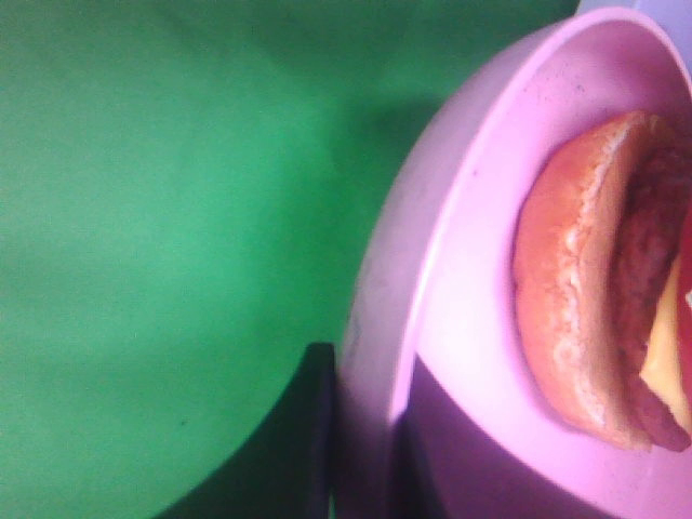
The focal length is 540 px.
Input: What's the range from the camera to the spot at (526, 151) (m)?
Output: 0.153 m
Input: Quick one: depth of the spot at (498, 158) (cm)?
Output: 14.7 cm
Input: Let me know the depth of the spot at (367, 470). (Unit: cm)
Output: 8.7 cm
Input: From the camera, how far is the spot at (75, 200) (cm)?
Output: 15.3 cm
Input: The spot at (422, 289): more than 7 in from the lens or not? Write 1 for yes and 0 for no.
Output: 0
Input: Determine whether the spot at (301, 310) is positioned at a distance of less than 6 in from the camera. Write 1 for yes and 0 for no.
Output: 0
